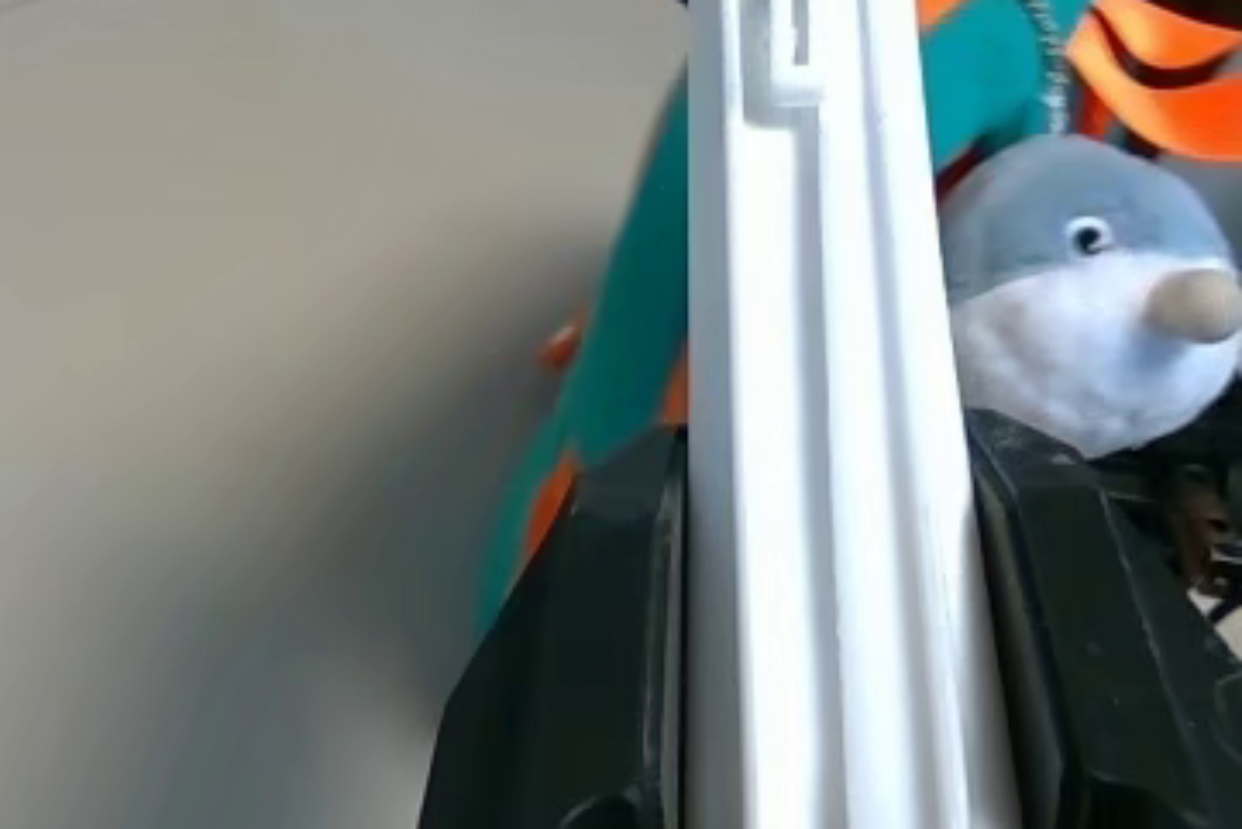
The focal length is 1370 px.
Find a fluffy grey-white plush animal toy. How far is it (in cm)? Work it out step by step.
Location: (1099, 297)
Endpoints: (1067, 140), (1123, 448)
Apparent span = sqrt((1123 - 1067)^2 + (448 - 140)^2) = 313 px
True span ≈ 6.7 cm
Depth = focal length * true span / apparent span = 1370 * 6.7 / 313 = 29.3 cm
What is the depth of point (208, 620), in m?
0.37
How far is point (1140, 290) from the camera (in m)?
0.28
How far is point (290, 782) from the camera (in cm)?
34.7
